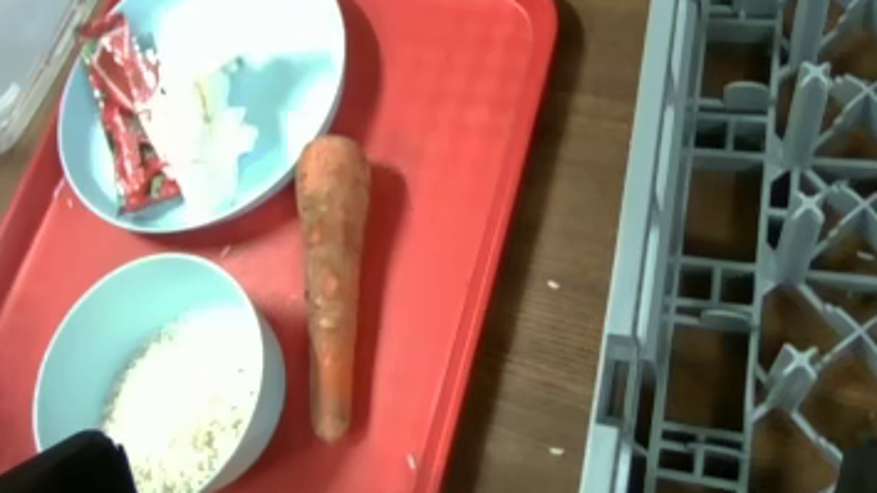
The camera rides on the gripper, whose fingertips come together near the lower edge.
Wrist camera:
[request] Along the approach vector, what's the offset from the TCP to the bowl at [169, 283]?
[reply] 26.0 cm
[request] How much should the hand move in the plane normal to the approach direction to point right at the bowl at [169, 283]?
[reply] left: 15.1 cm, down: 13.7 cm
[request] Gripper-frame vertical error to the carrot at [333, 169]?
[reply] down: 8.7 cm
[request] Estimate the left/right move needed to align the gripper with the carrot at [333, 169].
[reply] left: 7.2 cm
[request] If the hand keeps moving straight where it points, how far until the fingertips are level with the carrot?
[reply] 28.5 cm
